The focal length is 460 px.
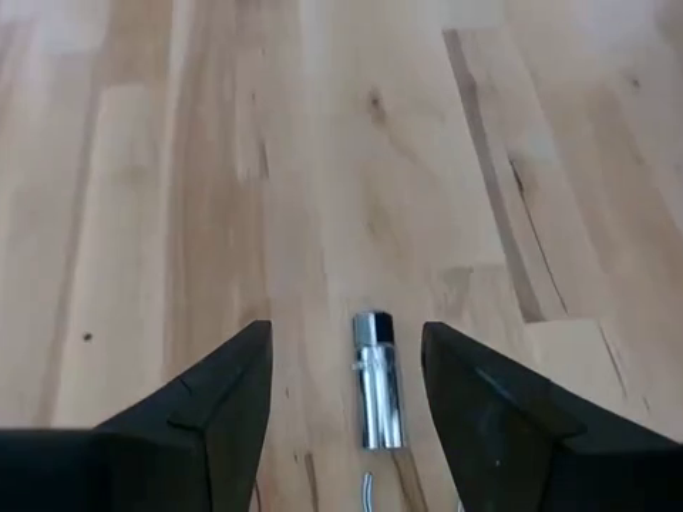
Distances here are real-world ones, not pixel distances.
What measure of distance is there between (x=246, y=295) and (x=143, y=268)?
0.058 meters

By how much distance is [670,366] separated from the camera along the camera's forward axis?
21.4 centimetres

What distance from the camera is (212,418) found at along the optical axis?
59 millimetres

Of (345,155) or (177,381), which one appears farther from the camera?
(345,155)

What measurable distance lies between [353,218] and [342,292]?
4.2 cm

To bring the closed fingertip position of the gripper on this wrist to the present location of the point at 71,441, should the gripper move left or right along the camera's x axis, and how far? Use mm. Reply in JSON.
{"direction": "left", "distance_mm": 22}

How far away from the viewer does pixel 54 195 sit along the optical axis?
0.248m

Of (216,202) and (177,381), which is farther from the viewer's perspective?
(216,202)

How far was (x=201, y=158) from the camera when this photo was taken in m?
0.260

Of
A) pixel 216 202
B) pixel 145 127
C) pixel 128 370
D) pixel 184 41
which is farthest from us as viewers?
pixel 184 41

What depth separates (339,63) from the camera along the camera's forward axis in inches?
11.43

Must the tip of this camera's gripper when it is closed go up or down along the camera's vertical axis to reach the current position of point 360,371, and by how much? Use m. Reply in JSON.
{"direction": "down", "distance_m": 0.031}

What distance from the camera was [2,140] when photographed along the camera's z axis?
0.265m

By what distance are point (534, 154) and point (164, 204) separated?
0.676ft

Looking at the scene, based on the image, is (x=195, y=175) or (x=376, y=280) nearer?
(x=376, y=280)

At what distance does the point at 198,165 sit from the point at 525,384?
0.739 feet

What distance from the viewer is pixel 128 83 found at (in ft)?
0.931

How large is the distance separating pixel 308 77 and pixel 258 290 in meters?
0.143

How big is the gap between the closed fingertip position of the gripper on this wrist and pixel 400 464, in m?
0.112

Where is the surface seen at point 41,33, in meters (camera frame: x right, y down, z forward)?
(-0.210, -0.156, 0.303)

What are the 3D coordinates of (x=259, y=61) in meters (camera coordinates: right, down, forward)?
(-0.053, -0.125, 0.291)

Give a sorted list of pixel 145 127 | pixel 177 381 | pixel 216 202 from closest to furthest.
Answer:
pixel 177 381 < pixel 216 202 < pixel 145 127

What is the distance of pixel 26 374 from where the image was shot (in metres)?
0.207

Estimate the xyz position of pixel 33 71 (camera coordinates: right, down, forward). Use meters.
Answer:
(-0.205, -0.123, 0.289)

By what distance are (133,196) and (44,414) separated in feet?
0.390

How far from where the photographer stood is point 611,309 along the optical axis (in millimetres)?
225

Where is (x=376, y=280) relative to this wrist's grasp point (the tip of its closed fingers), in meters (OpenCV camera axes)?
(0.015, -0.007, 0.120)
